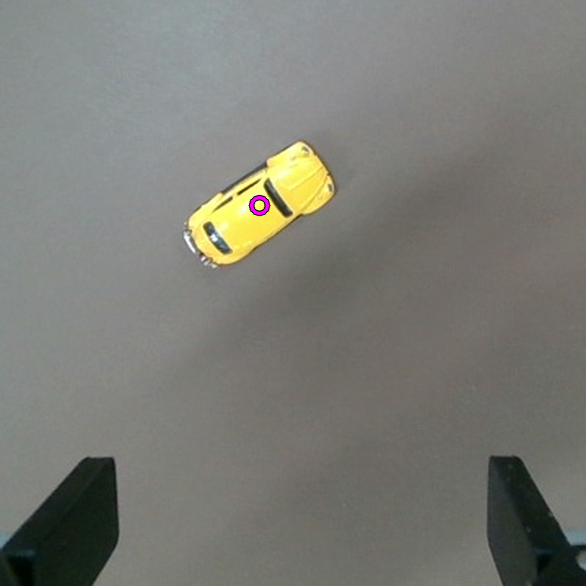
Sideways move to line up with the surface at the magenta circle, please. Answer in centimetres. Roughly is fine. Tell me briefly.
5 cm left.
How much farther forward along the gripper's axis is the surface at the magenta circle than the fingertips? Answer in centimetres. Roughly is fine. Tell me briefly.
27 cm forward.
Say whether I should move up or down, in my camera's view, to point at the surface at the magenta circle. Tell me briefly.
Up, as the camera sees it.
